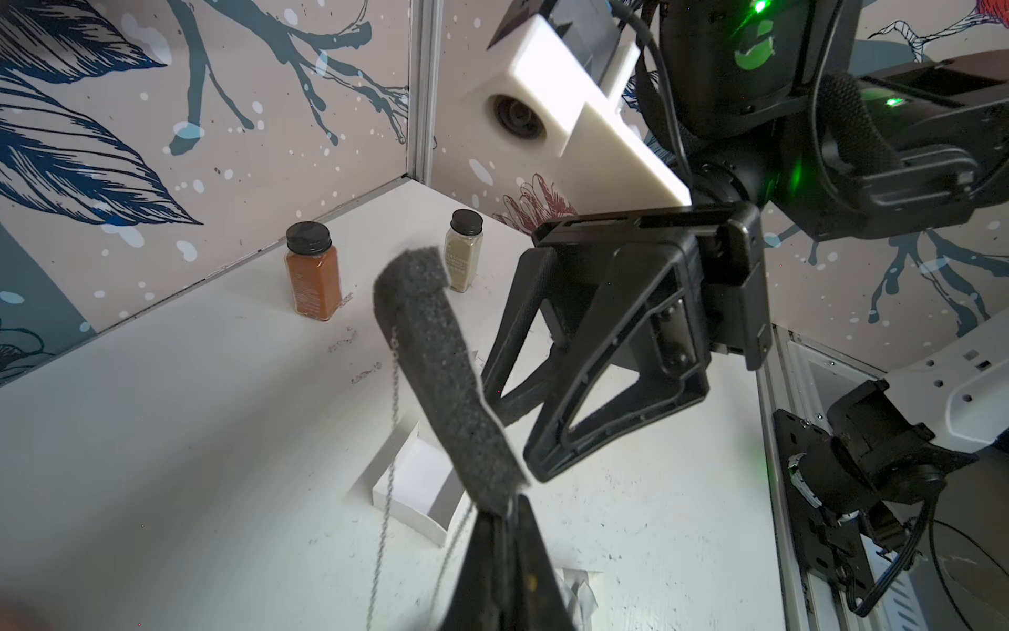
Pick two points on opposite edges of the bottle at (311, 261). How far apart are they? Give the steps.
True size ≈ 11.0 cm
Edges: (307, 221), (318, 319)
Size in the image = sqrt((318 - 307)^2 + (319 - 221)^2) = 99 px
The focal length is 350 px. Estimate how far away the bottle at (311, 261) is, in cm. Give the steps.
Distance from the camera = focal length * true size / size in the image = 350 * 11.0 / 99 = 38.9 cm
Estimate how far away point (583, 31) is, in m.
0.105
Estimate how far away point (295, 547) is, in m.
0.281
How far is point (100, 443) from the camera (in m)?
0.300
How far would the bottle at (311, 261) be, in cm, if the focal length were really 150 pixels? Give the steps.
Distance from the camera = focal length * true size / size in the image = 150 * 11.0 / 99 = 16.7 cm
